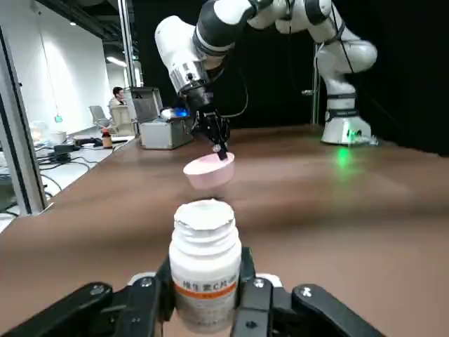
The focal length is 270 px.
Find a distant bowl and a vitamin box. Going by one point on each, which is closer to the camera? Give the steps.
Distant bowl: pixel (208, 170), depth ~ 60.1 cm
Vitamin box: pixel (205, 269), depth ~ 11.3 cm
Compare the depths: 11.3 < 60.1
Closer to the camera: vitamin box
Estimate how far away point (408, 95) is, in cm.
100.1
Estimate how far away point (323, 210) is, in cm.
52.4
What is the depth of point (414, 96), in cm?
97.3
